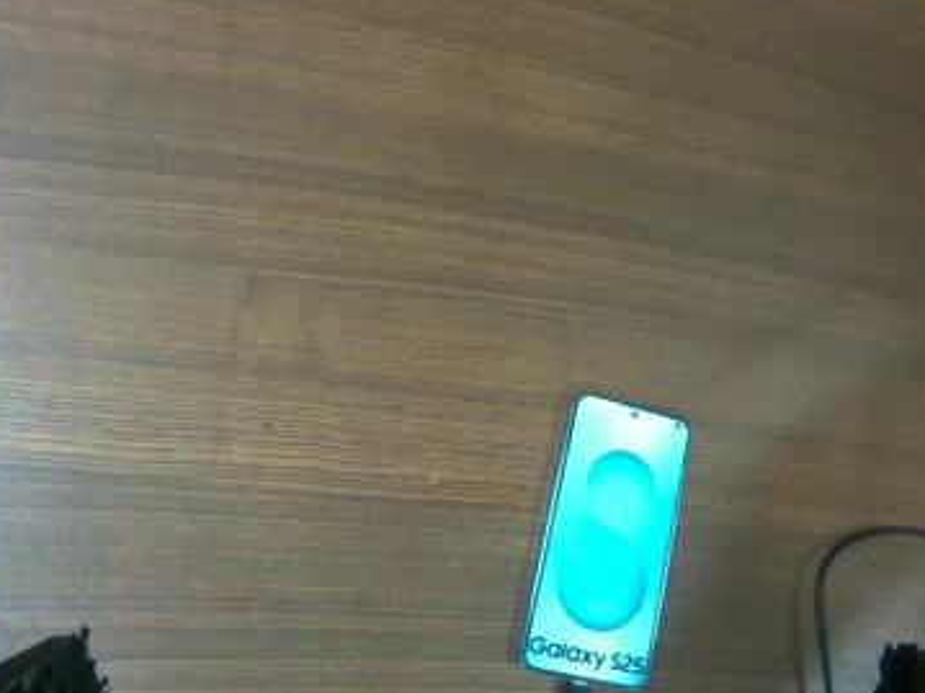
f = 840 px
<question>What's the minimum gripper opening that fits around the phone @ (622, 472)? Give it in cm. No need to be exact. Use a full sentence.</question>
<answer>The phone @ (622, 472) is roughly 7 centimeters across.</answer>
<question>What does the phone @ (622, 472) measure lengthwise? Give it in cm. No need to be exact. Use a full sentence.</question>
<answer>The longest visible dimension of the phone @ (622, 472) is 14 centimeters.</answer>
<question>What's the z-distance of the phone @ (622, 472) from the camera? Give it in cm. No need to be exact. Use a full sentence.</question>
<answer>The phone @ (622, 472) lies at roughly 45 centimeters from the camera.</answer>
